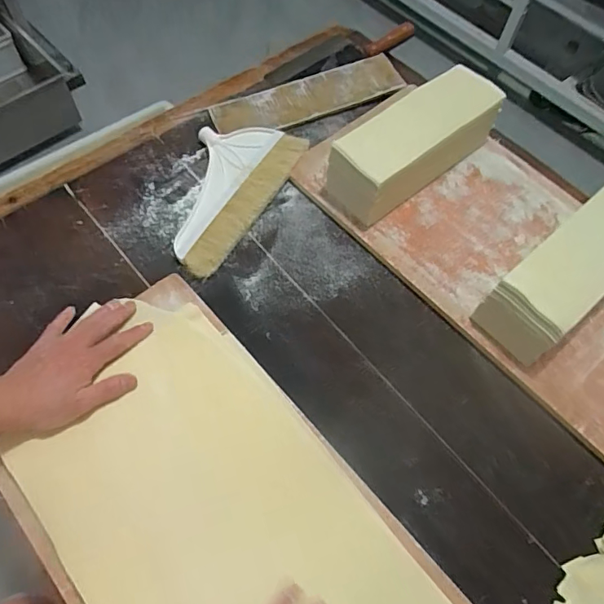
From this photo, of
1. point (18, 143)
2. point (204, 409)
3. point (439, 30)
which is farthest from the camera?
point (439, 30)

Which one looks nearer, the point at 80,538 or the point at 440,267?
the point at 80,538

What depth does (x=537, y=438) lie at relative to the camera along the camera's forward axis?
589 mm

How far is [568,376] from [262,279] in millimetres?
417

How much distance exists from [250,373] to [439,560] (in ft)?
0.97

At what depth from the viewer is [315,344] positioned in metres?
0.62

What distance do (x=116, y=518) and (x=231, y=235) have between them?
1.251 feet

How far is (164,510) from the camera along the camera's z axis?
1.877ft

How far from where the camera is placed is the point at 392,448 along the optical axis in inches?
22.94

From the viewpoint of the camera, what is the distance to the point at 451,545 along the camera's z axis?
1.754 ft

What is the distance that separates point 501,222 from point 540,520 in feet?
1.34

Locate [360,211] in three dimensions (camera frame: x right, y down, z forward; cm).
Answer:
(8.4, -13.0, 70.4)

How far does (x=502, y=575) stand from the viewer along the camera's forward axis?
20.76 inches

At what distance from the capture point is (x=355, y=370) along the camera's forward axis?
612 mm

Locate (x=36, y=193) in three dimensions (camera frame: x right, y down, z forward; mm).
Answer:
(-396, -162, 729)

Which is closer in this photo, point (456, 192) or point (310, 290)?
point (310, 290)

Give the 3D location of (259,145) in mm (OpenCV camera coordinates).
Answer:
(-67, -248, 775)

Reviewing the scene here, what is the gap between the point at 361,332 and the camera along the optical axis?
0.67 m

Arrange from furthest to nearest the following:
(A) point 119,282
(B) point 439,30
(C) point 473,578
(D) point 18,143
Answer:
(B) point 439,30 > (D) point 18,143 > (A) point 119,282 > (C) point 473,578

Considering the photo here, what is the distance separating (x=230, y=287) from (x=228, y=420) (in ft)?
0.59

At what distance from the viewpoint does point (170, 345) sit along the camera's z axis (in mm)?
608

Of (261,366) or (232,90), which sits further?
(232,90)

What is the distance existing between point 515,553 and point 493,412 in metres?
0.16
